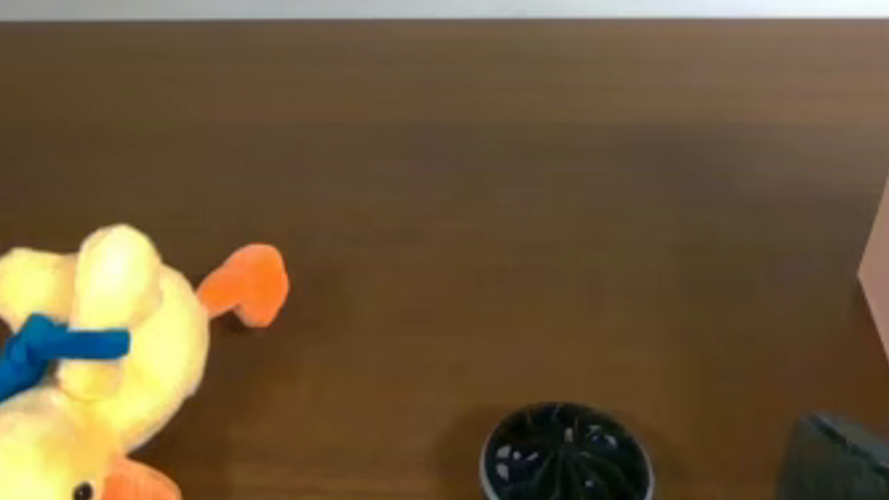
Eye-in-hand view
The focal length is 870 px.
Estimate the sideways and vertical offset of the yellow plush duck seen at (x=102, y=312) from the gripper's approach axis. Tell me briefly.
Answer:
You'd move 8.7 centimetres left and 9.3 centimetres down.
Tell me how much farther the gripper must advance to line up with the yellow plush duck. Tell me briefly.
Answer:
Around 15.6 centimetres forward.
